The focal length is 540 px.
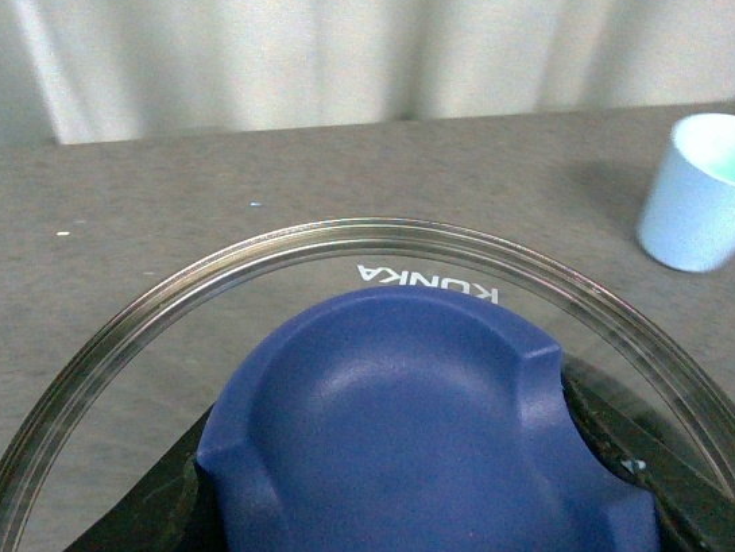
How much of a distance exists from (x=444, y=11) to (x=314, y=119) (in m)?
0.135

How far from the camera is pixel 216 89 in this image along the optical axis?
44.2 centimetres

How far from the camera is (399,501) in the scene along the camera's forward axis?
0.077m

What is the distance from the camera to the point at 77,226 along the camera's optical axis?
37.9 centimetres

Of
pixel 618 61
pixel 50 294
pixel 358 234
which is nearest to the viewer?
pixel 358 234

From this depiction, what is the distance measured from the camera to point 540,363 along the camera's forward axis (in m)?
0.081

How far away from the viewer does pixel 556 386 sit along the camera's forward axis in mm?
82

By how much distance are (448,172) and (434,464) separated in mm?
374

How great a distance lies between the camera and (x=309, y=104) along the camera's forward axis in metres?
0.452

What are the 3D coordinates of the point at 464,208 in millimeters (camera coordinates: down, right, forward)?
(-50, 72, 403)

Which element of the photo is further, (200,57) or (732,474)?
(200,57)

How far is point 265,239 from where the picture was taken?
151 mm

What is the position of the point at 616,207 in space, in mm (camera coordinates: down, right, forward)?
(-52, 189, 411)

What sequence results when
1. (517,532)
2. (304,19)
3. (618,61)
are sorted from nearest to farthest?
(517,532), (304,19), (618,61)

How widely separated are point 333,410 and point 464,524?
0.081ft

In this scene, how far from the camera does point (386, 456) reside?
8.0 cm

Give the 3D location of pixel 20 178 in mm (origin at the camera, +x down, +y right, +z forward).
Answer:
(-77, -273, 414)

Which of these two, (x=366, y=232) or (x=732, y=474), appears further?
(x=366, y=232)

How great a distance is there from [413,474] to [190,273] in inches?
3.61

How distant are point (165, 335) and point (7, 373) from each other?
8.54 inches

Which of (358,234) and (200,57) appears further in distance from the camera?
(200,57)

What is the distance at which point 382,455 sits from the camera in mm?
80

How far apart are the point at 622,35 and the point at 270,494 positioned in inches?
20.90
